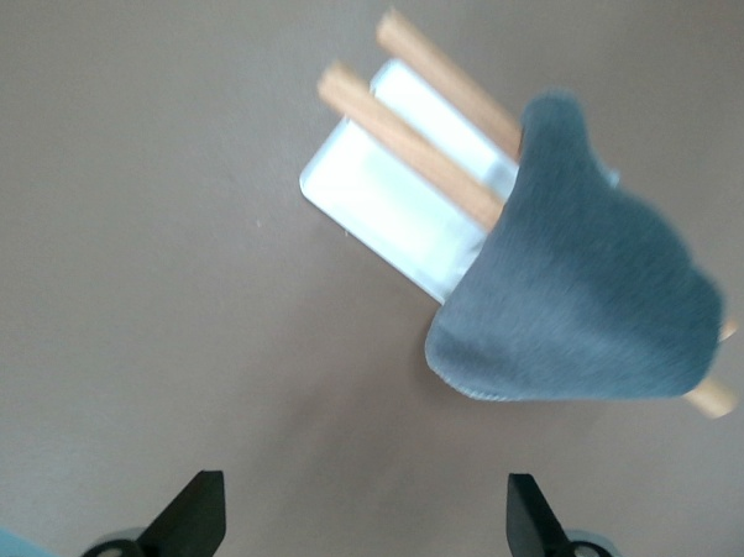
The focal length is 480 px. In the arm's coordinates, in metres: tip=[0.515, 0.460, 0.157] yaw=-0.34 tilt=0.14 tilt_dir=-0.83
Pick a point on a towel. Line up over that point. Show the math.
Towel: pixel (581, 303)
Where the gripper would land: (354, 357)
Offset right in the image ≈ 0.087 m
Offset up in the image ≈ 0.056 m
Image right, in the arm's axes = (cos(yaw), sin(yaw)) = (cos(-0.34), sin(-0.34)) = (0.943, -0.333)
Image up, in the arm's axes = (-sin(yaw), cos(yaw)) = (0.333, 0.943)
Move = offset right × image right + offset up × image up = 0.087 × (0.943, -0.333) + 0.056 × (0.333, 0.943) = (0.101, 0.024) m
Target = tip + move = (0.515, 0.460) + (0.101, 0.024) = (0.616, 0.484) m
Length of the move = √(0.101² + 0.024²) = 0.104 m
Already lined up (within 0.02 m)? 0.104 ≥ 0.02, so no
